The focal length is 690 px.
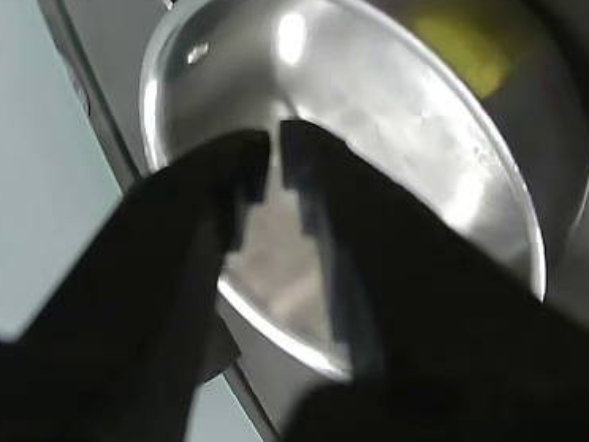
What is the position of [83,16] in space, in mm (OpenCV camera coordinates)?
(-168, -160, 502)

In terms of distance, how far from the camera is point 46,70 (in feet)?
1.78

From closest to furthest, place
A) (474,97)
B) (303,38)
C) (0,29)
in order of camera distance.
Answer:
1. (474,97)
2. (303,38)
3. (0,29)

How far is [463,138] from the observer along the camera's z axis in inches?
13.79

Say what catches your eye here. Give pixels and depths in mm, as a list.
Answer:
- pan (347, 95): 377 mm

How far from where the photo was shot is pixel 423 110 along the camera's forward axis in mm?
355

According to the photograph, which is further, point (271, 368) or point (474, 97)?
point (271, 368)

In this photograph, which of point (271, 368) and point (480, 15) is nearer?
point (480, 15)

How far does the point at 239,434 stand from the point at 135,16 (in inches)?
16.84

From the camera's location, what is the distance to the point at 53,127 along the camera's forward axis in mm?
552

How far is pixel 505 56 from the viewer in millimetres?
238

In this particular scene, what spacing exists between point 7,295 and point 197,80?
30.4cm

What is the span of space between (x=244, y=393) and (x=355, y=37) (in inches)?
16.69

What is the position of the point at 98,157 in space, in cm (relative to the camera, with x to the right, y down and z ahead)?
(-17.1, -5.4, 57.7)

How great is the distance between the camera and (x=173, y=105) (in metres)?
0.35

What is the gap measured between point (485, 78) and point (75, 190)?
431 mm

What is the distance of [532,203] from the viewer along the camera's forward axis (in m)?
0.22

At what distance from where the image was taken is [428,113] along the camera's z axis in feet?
1.16
